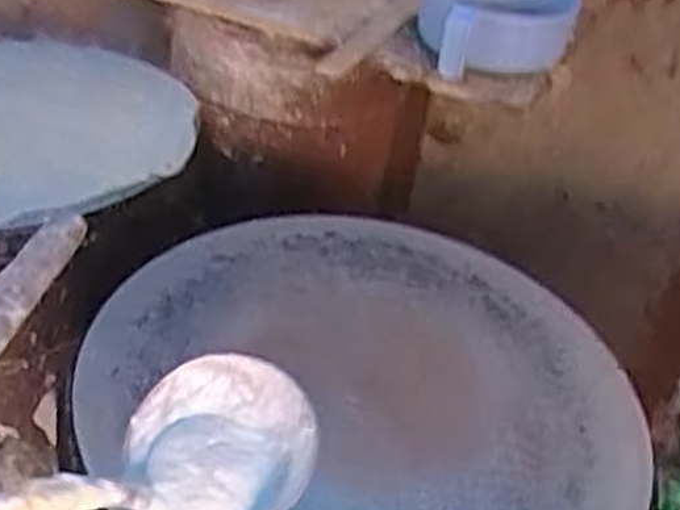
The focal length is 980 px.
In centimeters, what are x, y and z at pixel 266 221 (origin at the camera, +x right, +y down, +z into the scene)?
(-5.9, -2.6, 77.6)

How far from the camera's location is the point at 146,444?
473mm

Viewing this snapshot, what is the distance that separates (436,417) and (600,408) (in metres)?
0.112

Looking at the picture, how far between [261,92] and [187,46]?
0.313ft

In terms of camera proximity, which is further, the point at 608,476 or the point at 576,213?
the point at 576,213

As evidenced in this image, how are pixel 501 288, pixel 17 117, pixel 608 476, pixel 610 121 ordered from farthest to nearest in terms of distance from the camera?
pixel 610 121 → pixel 17 117 → pixel 501 288 → pixel 608 476

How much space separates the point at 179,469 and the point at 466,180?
0.998 metres

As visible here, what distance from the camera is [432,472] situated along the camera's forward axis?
598 mm

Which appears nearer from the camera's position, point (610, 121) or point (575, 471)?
point (575, 471)

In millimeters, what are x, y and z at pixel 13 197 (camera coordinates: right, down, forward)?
(-273, -48, 803)

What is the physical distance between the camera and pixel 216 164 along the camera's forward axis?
3.812 feet

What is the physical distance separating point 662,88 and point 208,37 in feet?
1.771

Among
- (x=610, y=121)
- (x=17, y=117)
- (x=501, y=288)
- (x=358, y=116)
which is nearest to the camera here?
(x=501, y=288)

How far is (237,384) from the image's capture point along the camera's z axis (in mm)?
489

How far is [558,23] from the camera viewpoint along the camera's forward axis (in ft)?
3.071

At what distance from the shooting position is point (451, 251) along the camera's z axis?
77.3cm

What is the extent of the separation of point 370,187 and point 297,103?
202 millimetres

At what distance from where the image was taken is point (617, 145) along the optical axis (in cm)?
127.8

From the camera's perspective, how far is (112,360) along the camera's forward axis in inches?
25.22

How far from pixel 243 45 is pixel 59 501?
27.96 inches

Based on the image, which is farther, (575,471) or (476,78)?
(476,78)

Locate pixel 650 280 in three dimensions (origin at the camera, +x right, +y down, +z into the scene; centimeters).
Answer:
(39.8, 3.4, 131.0)

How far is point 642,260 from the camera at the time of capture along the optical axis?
1.313 metres
